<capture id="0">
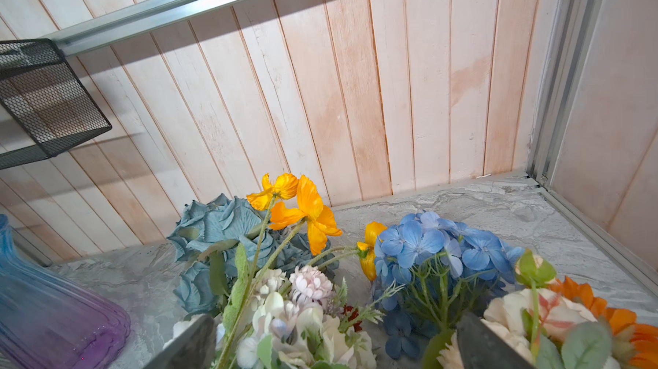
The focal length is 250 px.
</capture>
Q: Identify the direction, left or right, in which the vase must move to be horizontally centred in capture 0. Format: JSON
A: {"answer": "right"}
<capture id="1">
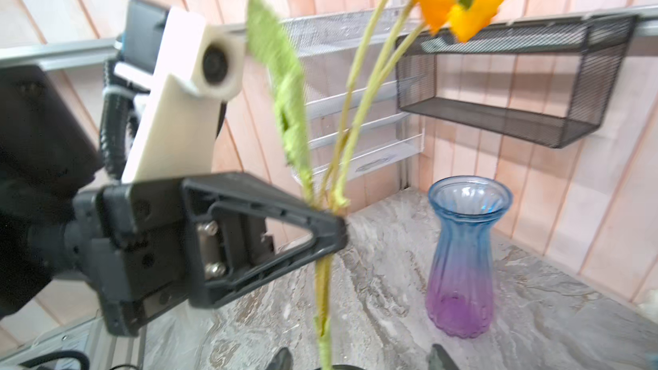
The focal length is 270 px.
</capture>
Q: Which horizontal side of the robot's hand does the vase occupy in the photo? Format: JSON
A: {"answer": "right"}
